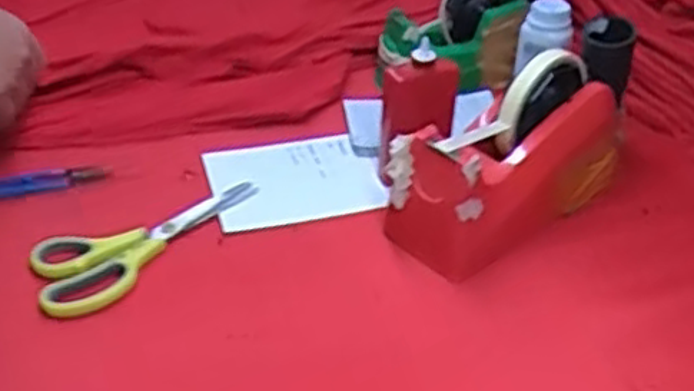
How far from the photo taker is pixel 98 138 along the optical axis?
0.74m

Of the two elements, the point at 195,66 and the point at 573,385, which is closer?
the point at 573,385

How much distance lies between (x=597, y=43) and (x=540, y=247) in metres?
0.17

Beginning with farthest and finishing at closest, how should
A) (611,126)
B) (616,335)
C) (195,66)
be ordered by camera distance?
1. (195,66)
2. (611,126)
3. (616,335)

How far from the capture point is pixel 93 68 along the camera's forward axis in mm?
761

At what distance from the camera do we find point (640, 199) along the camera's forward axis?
2.286 feet

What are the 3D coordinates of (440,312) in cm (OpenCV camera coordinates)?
(6.4, 8.1, 60.8)

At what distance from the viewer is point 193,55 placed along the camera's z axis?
807 mm

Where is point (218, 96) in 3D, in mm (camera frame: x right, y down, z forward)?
(-117, -90, 798)

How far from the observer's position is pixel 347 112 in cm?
77.9

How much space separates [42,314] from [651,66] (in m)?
0.56

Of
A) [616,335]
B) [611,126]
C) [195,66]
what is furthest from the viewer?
[195,66]

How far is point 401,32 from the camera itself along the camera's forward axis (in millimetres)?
784

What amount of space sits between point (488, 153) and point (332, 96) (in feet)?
0.75

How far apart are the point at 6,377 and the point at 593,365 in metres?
0.40

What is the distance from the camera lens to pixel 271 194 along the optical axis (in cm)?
68.0

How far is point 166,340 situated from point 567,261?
288 mm

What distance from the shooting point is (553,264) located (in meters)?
0.63

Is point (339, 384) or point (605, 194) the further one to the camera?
point (605, 194)

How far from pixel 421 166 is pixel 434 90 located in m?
0.09

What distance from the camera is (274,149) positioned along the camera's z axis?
74.3 cm

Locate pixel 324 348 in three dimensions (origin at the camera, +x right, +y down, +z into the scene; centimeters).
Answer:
(-1.6, 10.7, 61.2)

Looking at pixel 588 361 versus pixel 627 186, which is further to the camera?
pixel 627 186
